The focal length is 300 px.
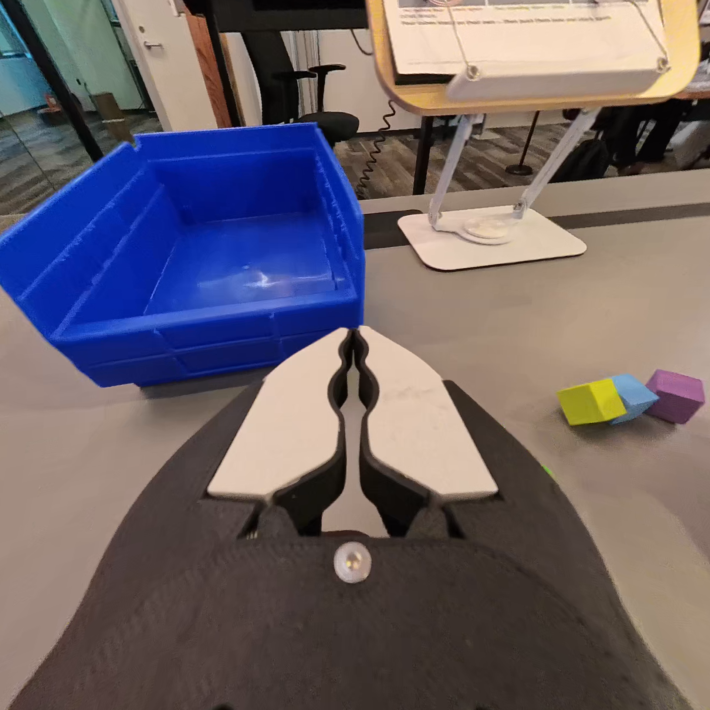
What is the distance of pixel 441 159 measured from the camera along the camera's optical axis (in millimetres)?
3207

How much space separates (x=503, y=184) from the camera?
8.689 ft

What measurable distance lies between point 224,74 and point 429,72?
1666 millimetres

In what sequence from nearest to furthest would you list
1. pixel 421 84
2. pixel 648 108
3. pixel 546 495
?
pixel 546 495, pixel 421 84, pixel 648 108

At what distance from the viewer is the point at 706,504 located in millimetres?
185

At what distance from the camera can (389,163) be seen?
314.9cm

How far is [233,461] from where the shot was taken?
0.070 metres

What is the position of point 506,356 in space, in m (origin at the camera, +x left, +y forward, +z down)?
(-0.138, 0.273, 0.001)

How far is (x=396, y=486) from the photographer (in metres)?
0.066

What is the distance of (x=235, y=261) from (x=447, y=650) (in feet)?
1.233

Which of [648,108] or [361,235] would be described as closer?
[361,235]

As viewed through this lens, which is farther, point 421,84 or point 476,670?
point 421,84

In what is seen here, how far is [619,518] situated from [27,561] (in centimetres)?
35.1

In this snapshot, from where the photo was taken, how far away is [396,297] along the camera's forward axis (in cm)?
33.9

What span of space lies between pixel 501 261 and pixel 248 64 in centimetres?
384.8

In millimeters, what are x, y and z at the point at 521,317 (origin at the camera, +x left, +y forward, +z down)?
(-173, 310, -39)

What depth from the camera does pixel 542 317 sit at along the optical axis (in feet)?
1.013
